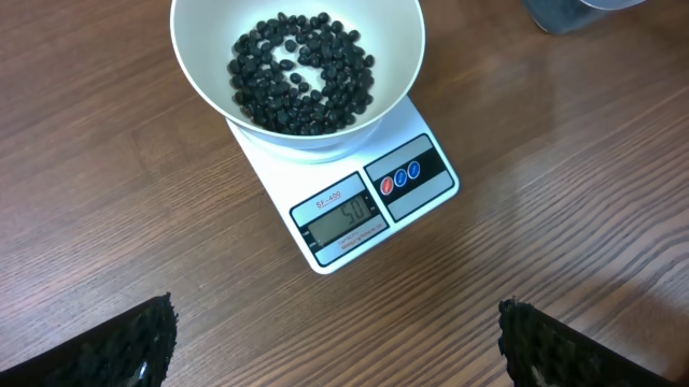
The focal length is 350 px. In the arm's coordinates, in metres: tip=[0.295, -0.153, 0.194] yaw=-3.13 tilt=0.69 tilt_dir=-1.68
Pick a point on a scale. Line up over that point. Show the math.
Scale: pixel (352, 189)
Spot straight below the gripper: (319, 289)
Offset right in the image: about 0.025 m
Offset up in the image: about 0.083 m
Image right, in the arm's axes = (cos(yaw), sin(yaw)) = (cos(-3.13), sin(-3.13)) = (-1.000, -0.012)
Image up, in the arm's axes = (-sin(yaw), cos(yaw)) = (0.012, -1.000)
Move = offset right * image right + offset up * image up = 0.025 * (-1.000, -0.012) + 0.083 * (0.012, -1.000) = (-0.024, -0.083) m
New position = tip + move = (0.295, -0.153) + (-0.024, -0.083) = (0.271, -0.236) m
Distance to move = sqrt((-0.024)^2 + (-0.083)^2) = 0.086 m
Lined up already (within 0.02 m)? 0.086 >= 0.02, so no
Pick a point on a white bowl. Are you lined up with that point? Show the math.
White bowl: pixel (209, 22)
Spot straight below the gripper: (319, 289)
Offset right in the image: about -0.088 m
Offset up in the image: about 0.192 m
Image right, in the arm's axes = (cos(yaw), sin(yaw)) = (cos(-3.13), sin(-3.13)) = (-1.000, -0.012)
Image up, in the arm's axes = (-sin(yaw), cos(yaw)) = (0.012, -1.000)
Move = offset right * image right + offset up * image up = -0.088 * (-1.000, -0.012) + 0.192 * (0.012, -1.000) = (0.090, -0.191) m
New position = tip + move = (0.295, -0.153) + (0.090, -0.191) = (0.385, -0.344) m
Distance to move = sqrt(0.090^2 + (-0.191)^2) = 0.211 m
Lined up (within 0.02 m)? 0.211 >= 0.02, so no
